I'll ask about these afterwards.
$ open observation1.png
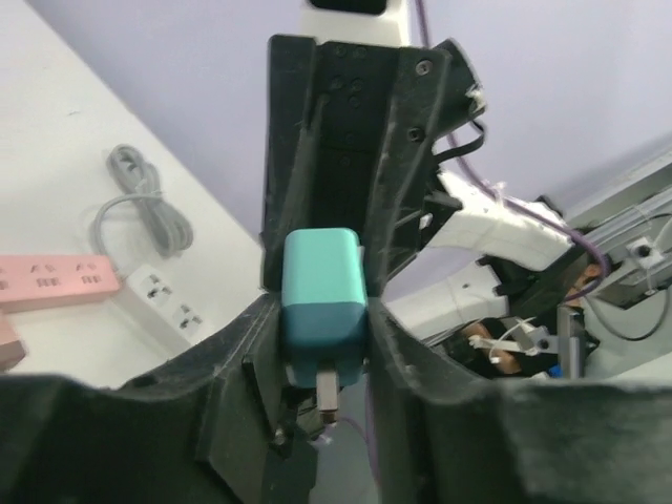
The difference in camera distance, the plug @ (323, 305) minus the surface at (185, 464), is 6 cm.
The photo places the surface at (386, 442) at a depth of 9 cm.
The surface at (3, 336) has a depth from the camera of 31 cm.
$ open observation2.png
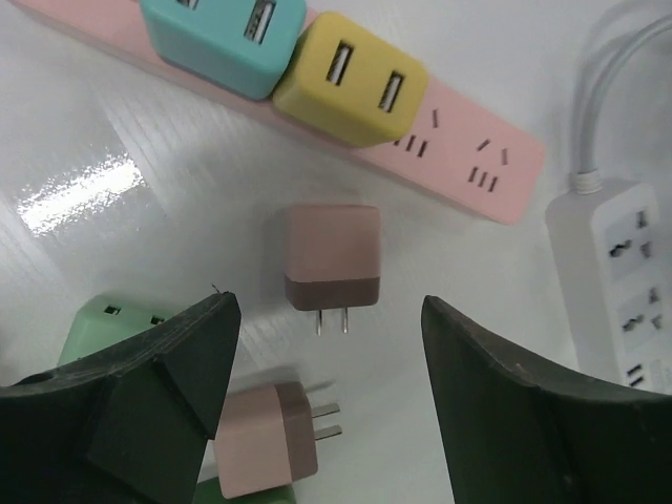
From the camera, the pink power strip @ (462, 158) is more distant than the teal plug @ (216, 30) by 8 cm.
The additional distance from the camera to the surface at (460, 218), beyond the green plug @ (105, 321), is 7 cm.
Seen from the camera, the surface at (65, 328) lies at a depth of 17 cm.
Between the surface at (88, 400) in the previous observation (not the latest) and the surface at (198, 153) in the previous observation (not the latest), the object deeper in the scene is the surface at (198, 153) in the previous observation (not the latest).
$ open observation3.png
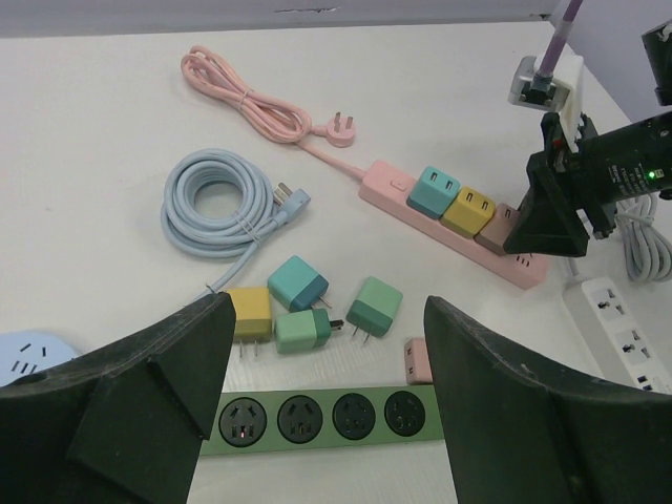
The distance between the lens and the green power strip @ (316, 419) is 33 cm.
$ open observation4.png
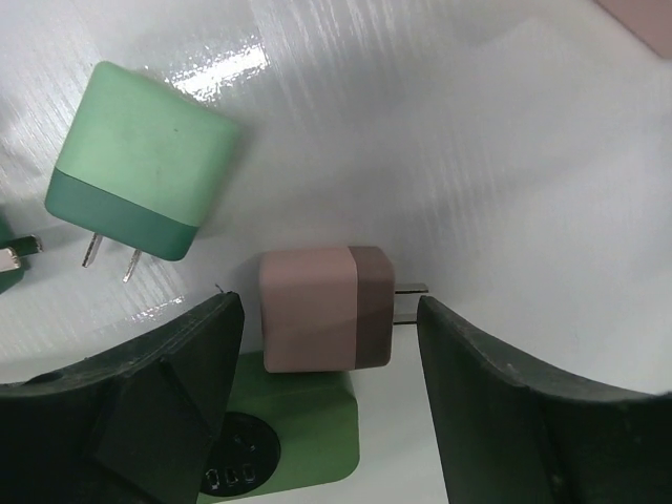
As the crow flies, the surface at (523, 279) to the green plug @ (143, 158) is 15 cm.
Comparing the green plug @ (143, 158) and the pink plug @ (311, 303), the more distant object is the pink plug.
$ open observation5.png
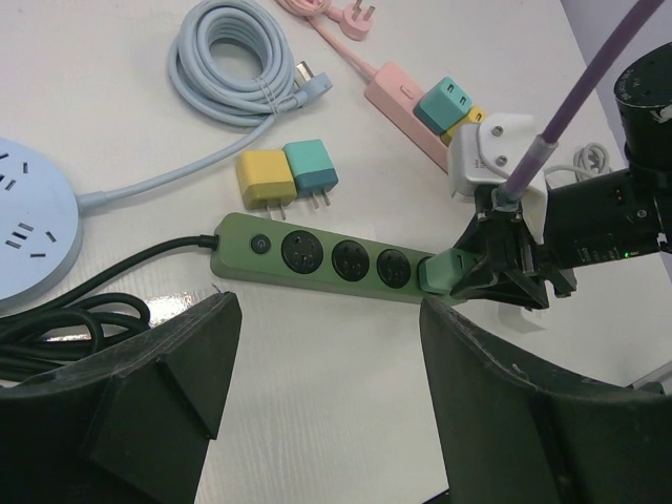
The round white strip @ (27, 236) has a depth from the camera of 25 cm.
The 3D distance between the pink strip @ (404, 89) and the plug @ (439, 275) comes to 22 cm.
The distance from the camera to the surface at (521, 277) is 27 cm.
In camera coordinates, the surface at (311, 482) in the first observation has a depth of 54 cm.
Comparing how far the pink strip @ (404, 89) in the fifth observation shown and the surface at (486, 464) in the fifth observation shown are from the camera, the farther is the pink strip @ (404, 89) in the fifth observation shown.
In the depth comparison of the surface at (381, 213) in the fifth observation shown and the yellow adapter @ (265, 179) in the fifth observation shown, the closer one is the yellow adapter @ (265, 179) in the fifth observation shown.
